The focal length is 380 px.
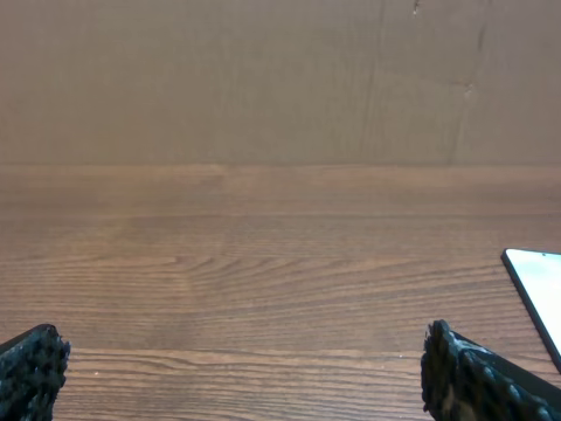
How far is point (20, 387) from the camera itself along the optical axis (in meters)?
0.075

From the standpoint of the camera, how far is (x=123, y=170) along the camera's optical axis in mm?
593

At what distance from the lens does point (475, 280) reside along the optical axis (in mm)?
383

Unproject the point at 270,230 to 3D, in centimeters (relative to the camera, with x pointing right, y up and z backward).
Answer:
(-1.3, -2.4, -44.9)

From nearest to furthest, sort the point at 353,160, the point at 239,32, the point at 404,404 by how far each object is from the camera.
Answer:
the point at 404,404
the point at 239,32
the point at 353,160

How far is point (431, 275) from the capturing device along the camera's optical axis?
38.8 centimetres

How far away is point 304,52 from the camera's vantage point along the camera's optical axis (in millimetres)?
547

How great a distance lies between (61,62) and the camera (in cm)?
53.4

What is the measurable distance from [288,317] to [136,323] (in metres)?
0.131

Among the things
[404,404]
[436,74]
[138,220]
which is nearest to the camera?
[404,404]

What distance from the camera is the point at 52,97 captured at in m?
0.557

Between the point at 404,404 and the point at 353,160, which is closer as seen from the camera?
the point at 404,404

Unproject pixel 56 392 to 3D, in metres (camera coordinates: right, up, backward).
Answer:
(-0.056, -0.045, -0.089)

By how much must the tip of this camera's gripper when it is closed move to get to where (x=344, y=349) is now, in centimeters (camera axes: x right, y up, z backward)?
(5.9, -7.6, -21.0)

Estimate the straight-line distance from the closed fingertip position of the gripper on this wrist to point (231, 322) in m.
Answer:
0.239

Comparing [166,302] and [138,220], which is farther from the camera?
[138,220]

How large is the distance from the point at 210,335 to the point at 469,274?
0.854 ft

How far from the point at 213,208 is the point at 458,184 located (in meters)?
0.354

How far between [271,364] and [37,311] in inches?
8.47

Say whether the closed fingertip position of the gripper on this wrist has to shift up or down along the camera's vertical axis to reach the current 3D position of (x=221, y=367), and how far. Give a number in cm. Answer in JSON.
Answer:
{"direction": "down", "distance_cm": 8.5}

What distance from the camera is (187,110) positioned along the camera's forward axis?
578 mm

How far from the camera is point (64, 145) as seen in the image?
596 millimetres

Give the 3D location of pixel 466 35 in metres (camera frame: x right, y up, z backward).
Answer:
(0.258, 0.244, -0.549)

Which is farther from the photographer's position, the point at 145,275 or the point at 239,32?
the point at 239,32

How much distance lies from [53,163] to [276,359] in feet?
1.748

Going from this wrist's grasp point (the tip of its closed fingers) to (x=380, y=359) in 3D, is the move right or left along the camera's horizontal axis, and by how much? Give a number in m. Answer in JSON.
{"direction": "right", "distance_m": 0.085}

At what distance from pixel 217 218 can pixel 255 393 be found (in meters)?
0.244
